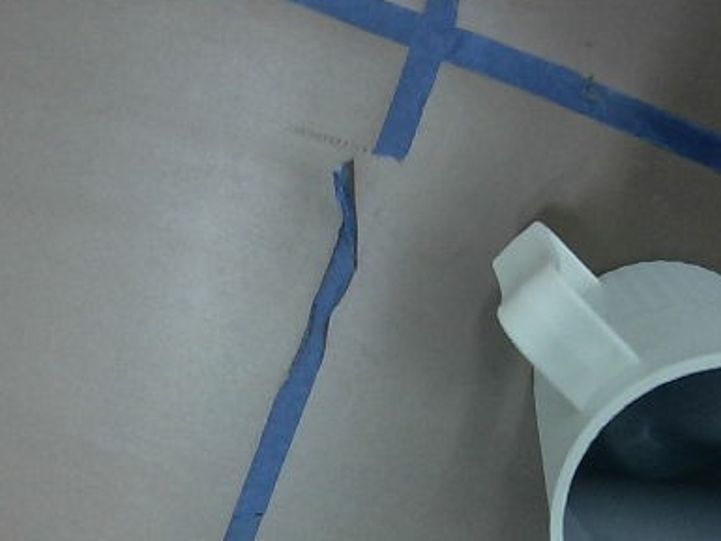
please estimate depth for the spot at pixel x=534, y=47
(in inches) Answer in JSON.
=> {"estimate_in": 10.0}
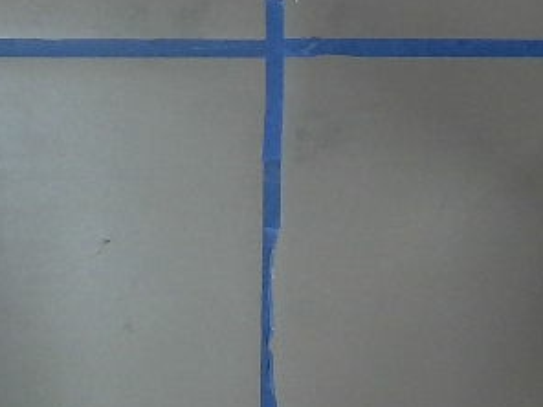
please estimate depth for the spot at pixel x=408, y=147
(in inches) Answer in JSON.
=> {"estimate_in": 18.8}
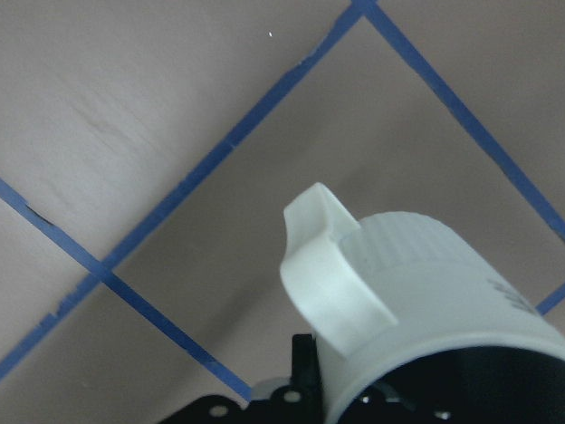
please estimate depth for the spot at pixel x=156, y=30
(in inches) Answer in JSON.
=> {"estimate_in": 9.6}
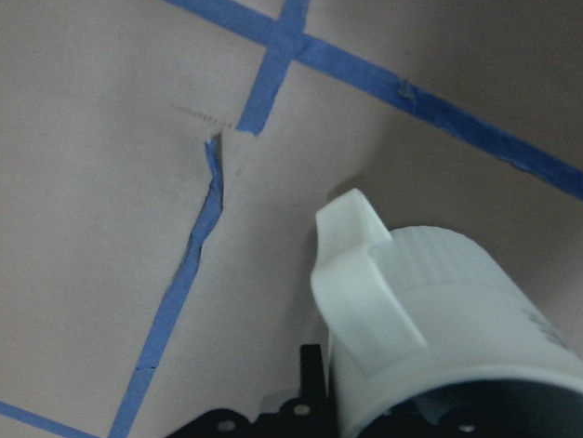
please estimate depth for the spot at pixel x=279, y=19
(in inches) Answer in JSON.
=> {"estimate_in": 6.2}
